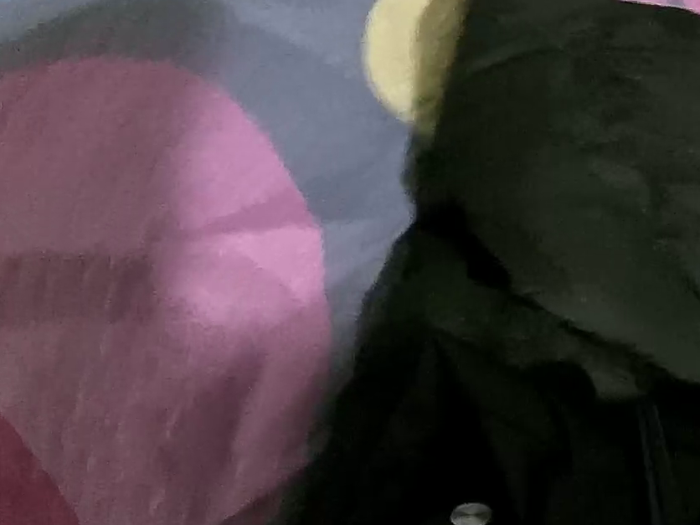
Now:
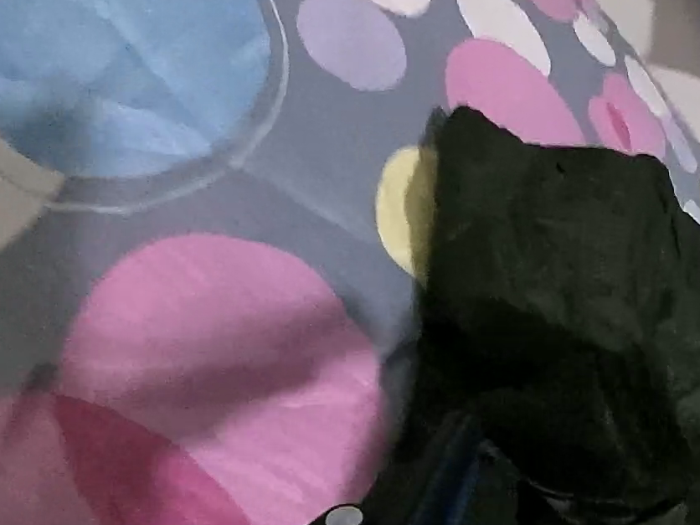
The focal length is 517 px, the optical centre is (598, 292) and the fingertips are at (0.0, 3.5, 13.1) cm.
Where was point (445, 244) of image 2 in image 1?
[471, 76]
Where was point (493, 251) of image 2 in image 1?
[547, 92]
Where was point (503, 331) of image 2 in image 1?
[542, 210]
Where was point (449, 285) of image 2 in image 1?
[469, 136]
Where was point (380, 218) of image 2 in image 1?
[372, 48]
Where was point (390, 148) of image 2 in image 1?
out of view
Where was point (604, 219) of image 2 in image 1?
out of view
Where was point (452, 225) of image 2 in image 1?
[487, 53]
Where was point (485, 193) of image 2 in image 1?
[544, 19]
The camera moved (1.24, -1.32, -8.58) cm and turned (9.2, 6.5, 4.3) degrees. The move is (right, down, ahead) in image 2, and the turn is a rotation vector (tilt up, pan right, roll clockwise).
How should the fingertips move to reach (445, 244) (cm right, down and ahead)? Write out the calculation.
Match in image 1: (471, 76)
Lens distortion: too large to triangulate
Estimated depth ~ 21.9 cm
Right of the camera ~ -6.7 cm
Down from the camera ~ -2.1 cm
From the fingertips = (right, down, depth) - fingertips = (-6.7, -2.1, 21.9) - (0.0, 3.5, 13.1) = (-6.7, -5.6, 8.8) cm
Would closing now pinch that exact spot? no
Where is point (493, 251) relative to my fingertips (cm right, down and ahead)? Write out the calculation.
Match in image 1: (547, 92)
Lens distortion: too large to triangulate
Estimated depth ~ 22.6 cm
Right of the camera = (x - centre x) * depth / focal length = (493 - 598) * 22.6 / 517 = -4.6 cm
Down from the camera = (y - centre y) * depth / focal length = (251 - 292) * 22.6 / 517 = -1.8 cm
From the fingertips = (right, down, depth) - fingertips = (-4.6, -1.8, 22.6) - (0.0, 3.5, 13.1) = (-4.6, -5.3, 9.5) cm
Would closing now pinch that exact spot? no
